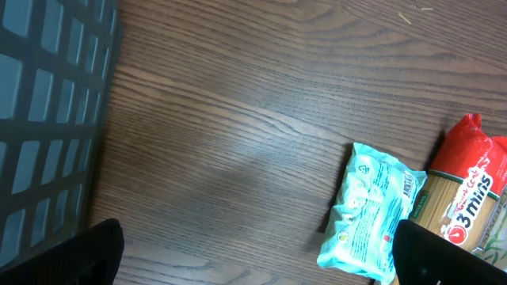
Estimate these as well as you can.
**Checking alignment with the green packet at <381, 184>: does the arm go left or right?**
right

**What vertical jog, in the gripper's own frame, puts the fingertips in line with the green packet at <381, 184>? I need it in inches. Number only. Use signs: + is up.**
-2.9

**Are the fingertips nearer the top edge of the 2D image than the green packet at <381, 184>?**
no

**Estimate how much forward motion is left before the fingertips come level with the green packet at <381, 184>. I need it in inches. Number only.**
5.3

